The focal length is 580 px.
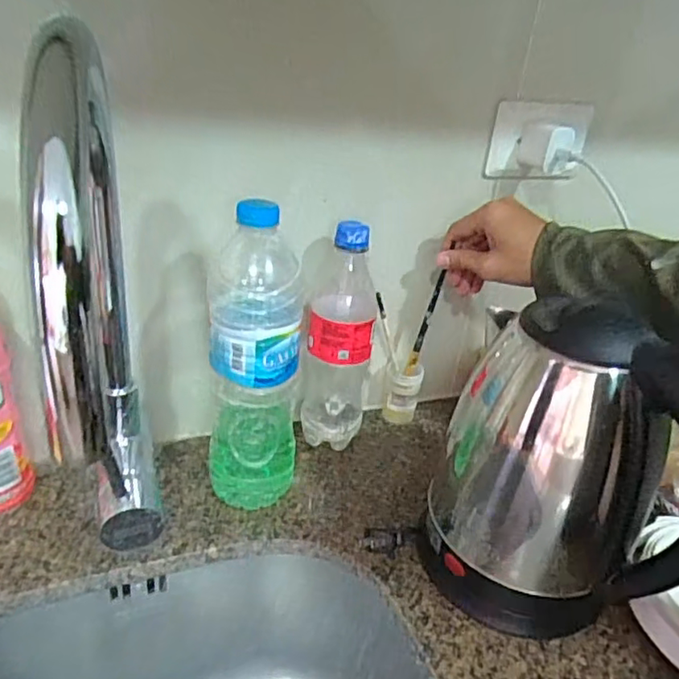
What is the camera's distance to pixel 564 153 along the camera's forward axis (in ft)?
1.792

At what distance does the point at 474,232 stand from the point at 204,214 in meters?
0.250

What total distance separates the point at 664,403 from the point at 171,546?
0.386 metres

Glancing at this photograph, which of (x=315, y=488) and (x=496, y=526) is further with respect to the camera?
(x=315, y=488)

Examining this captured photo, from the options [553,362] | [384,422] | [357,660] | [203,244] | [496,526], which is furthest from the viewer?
[384,422]

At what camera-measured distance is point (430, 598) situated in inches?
18.31

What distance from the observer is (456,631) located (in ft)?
1.453

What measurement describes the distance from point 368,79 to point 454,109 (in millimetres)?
162

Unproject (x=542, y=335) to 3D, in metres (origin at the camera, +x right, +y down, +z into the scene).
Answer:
(0.134, -0.003, 0.384)

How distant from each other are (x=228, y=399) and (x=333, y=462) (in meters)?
0.171

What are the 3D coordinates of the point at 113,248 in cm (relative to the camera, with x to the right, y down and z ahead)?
(-15.7, -6.3, 40.5)

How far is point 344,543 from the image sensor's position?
0.509 m

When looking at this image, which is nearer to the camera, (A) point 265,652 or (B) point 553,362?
(B) point 553,362

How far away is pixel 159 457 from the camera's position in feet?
1.904

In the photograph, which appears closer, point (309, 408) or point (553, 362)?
point (553, 362)

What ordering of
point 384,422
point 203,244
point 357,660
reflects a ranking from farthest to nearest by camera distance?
point 384,422 > point 357,660 > point 203,244

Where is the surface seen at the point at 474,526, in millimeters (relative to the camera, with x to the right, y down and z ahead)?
(102, 142, 442)

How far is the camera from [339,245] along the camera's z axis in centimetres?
51.4

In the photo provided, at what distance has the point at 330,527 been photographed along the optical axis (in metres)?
0.521

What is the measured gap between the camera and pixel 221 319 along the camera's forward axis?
17.42 inches

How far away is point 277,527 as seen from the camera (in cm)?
51.3

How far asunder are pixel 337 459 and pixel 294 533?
109 millimetres

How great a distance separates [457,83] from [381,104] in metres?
0.113
